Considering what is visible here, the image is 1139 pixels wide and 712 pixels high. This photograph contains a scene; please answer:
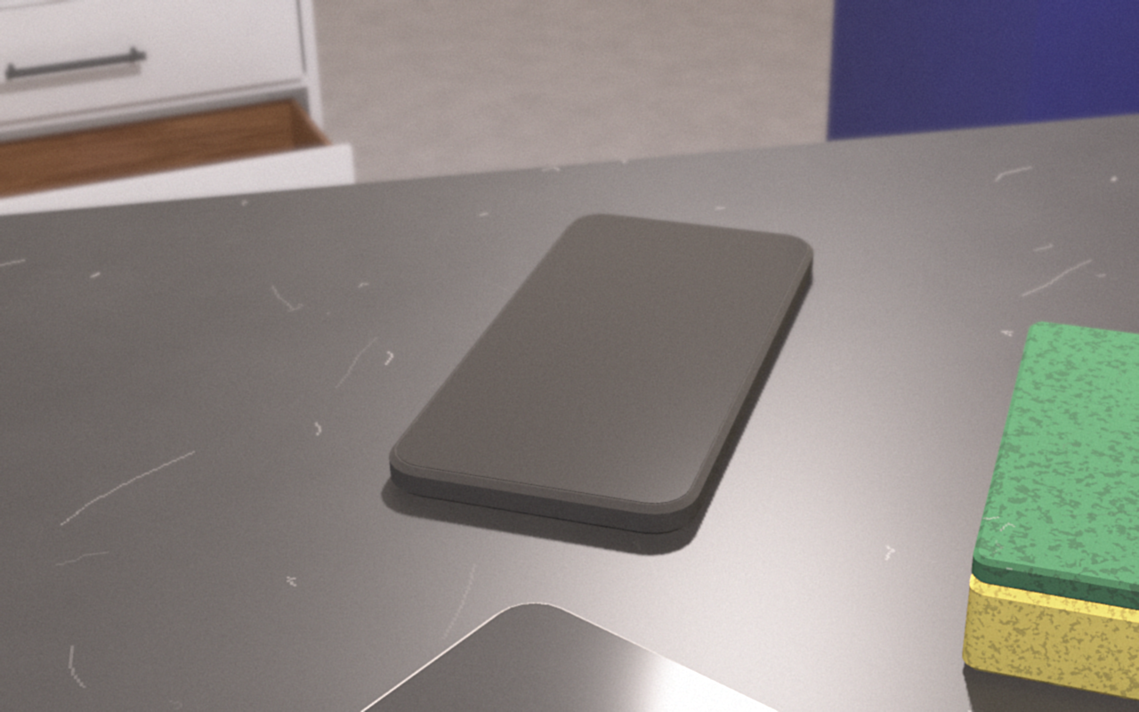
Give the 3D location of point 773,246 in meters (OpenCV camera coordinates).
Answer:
(0.060, -0.032, 0.515)

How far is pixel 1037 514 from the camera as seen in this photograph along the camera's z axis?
1.154 feet

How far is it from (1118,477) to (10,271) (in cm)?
33.2

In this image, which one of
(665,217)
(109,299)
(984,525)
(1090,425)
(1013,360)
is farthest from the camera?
(665,217)

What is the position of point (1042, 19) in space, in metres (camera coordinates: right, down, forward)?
(0.437, -0.311, 1.610)

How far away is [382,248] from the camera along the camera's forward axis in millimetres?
538

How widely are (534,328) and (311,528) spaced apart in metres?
0.10

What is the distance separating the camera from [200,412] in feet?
1.48

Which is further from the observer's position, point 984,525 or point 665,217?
point 665,217

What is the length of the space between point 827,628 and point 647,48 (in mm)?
2999

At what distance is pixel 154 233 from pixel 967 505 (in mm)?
277

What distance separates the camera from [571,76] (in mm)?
3164

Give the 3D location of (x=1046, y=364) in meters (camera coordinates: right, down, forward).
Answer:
(0.111, 0.002, 0.407)

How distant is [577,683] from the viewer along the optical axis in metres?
0.34

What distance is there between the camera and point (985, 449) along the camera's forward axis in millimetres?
428

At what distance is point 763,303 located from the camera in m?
0.48

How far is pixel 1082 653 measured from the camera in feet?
1.12

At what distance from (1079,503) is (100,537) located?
21.7cm

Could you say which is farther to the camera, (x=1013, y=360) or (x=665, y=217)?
(x=665, y=217)

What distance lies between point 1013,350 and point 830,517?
0.329ft

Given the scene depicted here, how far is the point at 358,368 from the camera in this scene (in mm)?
470

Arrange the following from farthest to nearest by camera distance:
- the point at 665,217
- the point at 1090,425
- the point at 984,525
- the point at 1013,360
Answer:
the point at 665,217 → the point at 1013,360 → the point at 1090,425 → the point at 984,525
